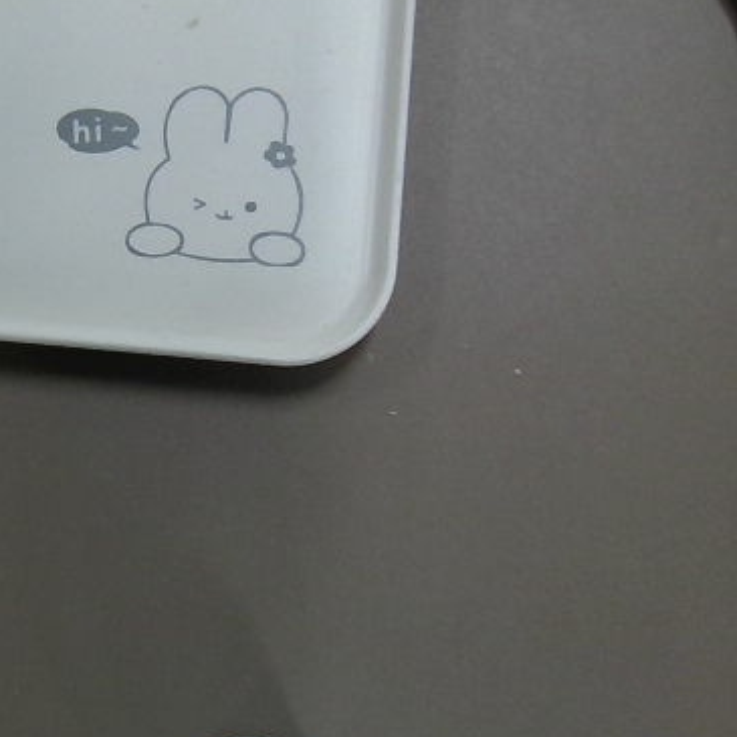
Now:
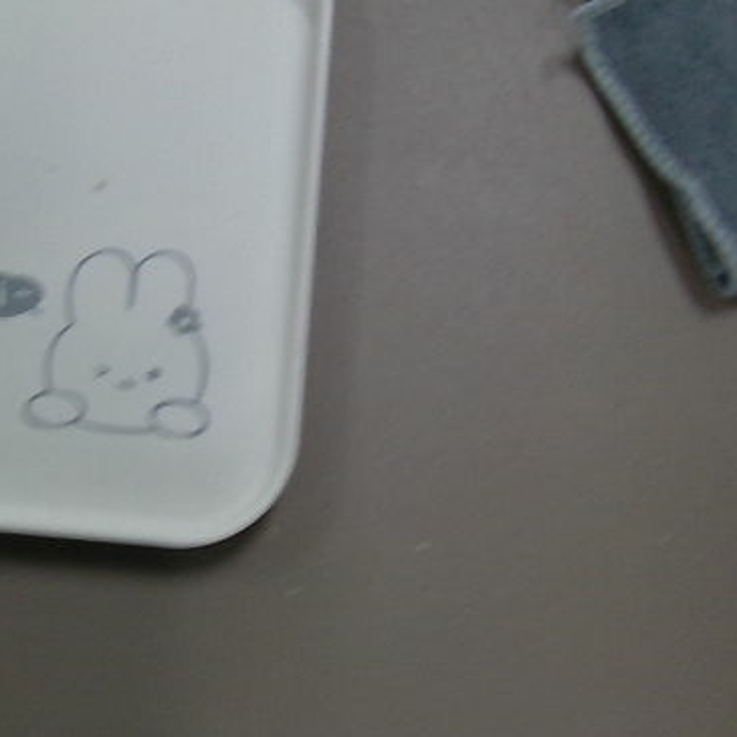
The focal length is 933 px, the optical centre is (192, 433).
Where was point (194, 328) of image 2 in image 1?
[290, 163]
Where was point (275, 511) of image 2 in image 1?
[374, 336]
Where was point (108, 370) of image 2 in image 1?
[205, 203]
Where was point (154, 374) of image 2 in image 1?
[251, 207]
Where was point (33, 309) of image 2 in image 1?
[129, 145]
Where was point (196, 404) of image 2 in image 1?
[294, 235]
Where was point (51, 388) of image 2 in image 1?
[150, 220]
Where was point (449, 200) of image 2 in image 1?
[543, 38]
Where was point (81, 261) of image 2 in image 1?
[177, 97]
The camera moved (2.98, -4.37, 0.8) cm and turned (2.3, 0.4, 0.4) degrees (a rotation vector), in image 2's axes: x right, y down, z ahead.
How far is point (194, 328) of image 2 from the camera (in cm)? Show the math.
Same point in image 1: (290, 163)
Lens distortion: small
Corrected for the turn = (290, 163) rotated by (-2.3, -0.4, -0.4) degrees = (281, 203)
Parallax in y = 203 - 328 = -125 px
Pixels from centre = 203 - 433 = -230 px
Depth = (focal length × move down - pixels from centre × move ahead) / parallax = (933 × (-4.37) - (-230) × 0.8) / (-125) = (-4077.21 - (-184)) / (-125) = -3893.21 / (-125) = 31.1 cm
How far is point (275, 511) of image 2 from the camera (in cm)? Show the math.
Same point in image 1: (374, 336)
Lens distortion: small
Corrected for the turn = (374, 336) rotated by (-2.3, -0.4, -0.4) degrees = (366, 373)
Parallax in y = 373 - 511 = -138 px
Pixels from centre = 373 - 433 = -60 px
Depth = (focal length × move down - pixels from centre × move ahead) / parallax = (933 × (-4.37) - (-60) × 0.8) / (-138) = (-4077.21 - (-48)) / (-138) = -4029.21 / (-138) = 29.2 cm
